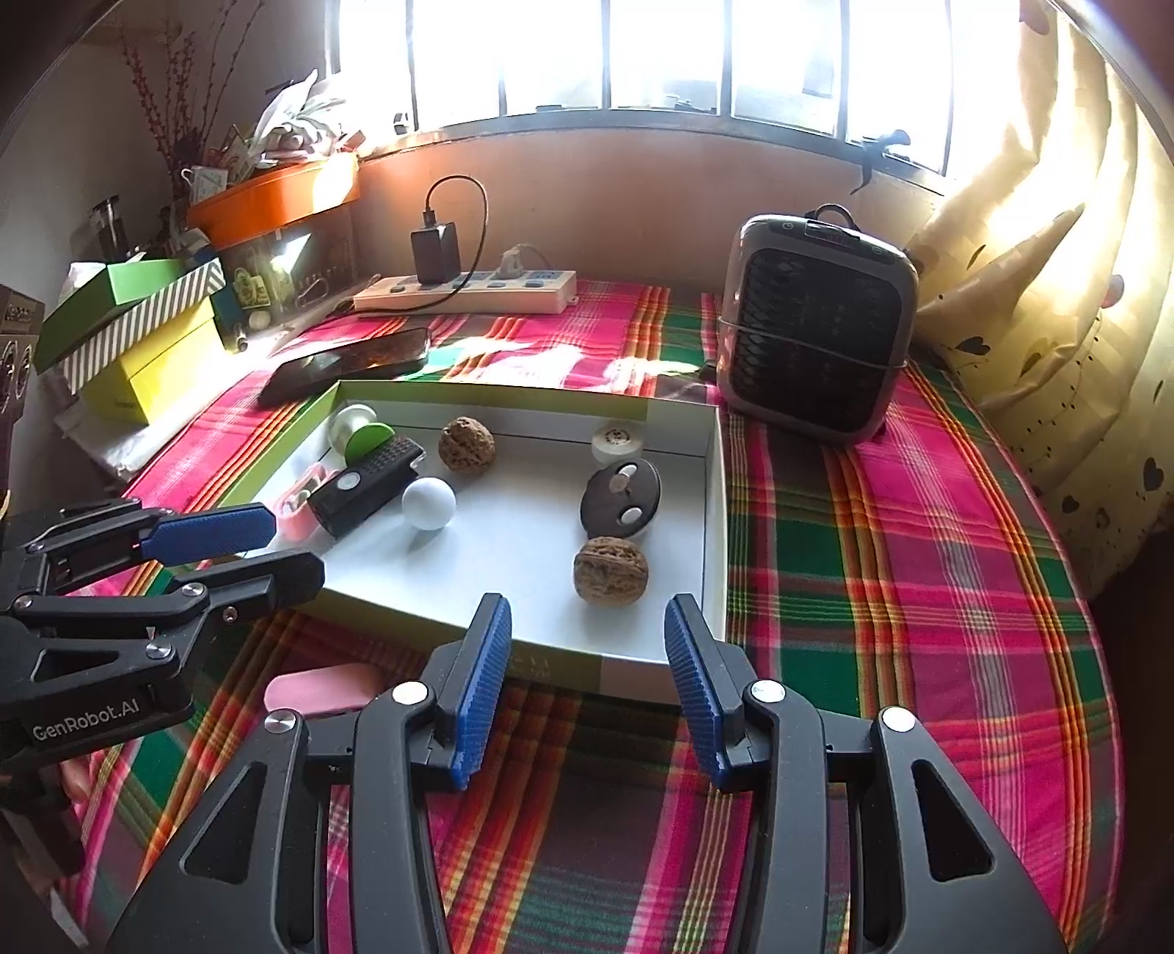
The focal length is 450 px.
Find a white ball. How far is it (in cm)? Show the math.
Position in the image: (430, 501)
Endpoints: (428, 477), (428, 530)
Span in the image = 530 - 477 = 53 px
Actual span: about 2.5 cm
Depth = focal length * actual span / span in the image = 450 * 2.5 / 53 = 21.2 cm
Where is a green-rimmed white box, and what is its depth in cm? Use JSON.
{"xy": [401, 584], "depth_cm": 19.1}
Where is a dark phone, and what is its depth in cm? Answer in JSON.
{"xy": [401, 352], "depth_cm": 34.2}
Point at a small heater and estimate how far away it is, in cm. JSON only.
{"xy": [817, 312], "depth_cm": 21.4}
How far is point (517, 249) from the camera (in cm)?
44.1
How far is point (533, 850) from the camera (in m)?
0.113
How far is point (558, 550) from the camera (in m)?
0.204
